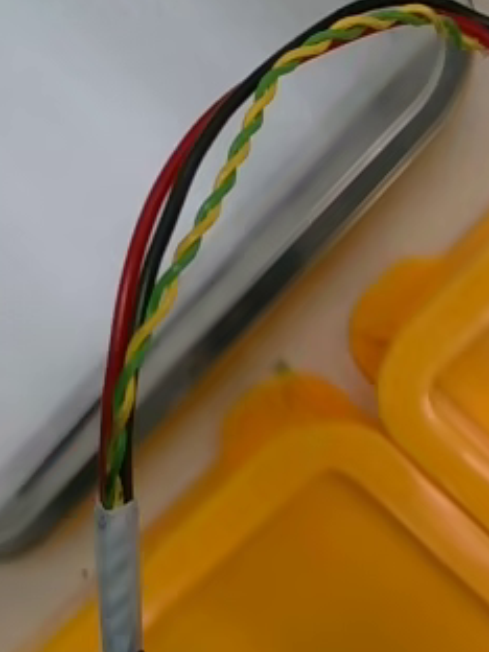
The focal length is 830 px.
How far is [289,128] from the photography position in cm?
27.5

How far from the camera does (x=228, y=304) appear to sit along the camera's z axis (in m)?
0.264

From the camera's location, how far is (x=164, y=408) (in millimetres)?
273

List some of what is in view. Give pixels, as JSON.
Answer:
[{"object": "cable", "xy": [164, 243]}]

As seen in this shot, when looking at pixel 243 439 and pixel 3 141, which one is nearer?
pixel 3 141

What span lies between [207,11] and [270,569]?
205 mm

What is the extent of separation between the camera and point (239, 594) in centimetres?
32.5

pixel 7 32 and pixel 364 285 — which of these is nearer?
pixel 7 32

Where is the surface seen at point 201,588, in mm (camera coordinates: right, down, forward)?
(-17, 101, 323)

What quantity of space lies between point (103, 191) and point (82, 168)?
10 millimetres

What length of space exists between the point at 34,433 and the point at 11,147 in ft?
0.338

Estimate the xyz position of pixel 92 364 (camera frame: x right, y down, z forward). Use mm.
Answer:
(-54, 14, 291)

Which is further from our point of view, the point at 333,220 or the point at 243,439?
the point at 243,439

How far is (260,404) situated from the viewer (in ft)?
0.979

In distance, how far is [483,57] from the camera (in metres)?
0.284

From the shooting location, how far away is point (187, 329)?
0.901 ft

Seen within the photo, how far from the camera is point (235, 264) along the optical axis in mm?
277

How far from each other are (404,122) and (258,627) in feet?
0.651
